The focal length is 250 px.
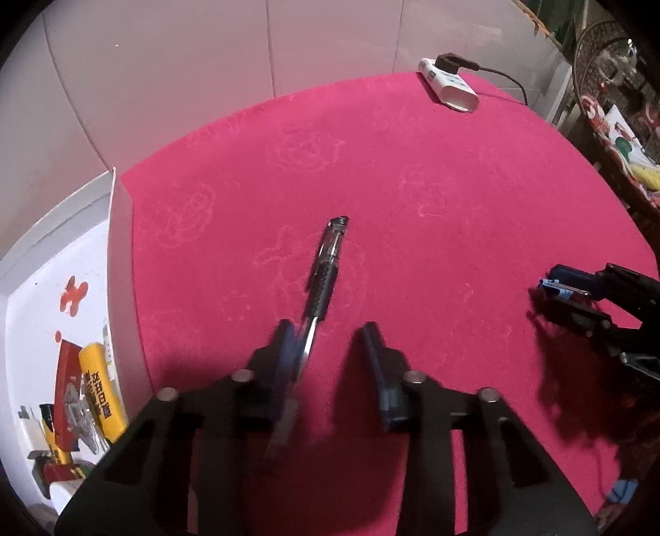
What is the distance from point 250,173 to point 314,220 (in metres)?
0.07

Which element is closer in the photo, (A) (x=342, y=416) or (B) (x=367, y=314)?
(A) (x=342, y=416)

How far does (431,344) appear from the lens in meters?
0.12

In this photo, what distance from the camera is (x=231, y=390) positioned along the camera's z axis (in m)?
0.07

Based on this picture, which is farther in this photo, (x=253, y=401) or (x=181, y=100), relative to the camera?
(x=181, y=100)

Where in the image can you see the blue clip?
(555,286)

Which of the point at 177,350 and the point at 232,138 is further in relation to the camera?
the point at 232,138

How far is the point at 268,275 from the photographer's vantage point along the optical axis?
0.448ft

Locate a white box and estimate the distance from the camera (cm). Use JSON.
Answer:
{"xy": [120, 264], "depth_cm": 11.4}

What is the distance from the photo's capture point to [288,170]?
17.3 cm

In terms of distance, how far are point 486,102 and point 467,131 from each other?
0.15 meters

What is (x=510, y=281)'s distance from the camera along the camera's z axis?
0.14 metres

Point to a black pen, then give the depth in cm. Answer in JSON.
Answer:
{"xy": [324, 272], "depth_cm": 12.9}

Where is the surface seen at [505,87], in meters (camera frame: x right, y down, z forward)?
(0.551, -0.560, 0.477)

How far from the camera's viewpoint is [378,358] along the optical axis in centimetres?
9.0

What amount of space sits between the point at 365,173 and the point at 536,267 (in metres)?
0.15

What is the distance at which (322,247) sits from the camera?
13.8 centimetres

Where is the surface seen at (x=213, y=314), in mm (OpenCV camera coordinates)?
(-61, 24, 126)

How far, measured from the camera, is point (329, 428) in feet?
0.34

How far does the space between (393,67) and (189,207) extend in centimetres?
33.3
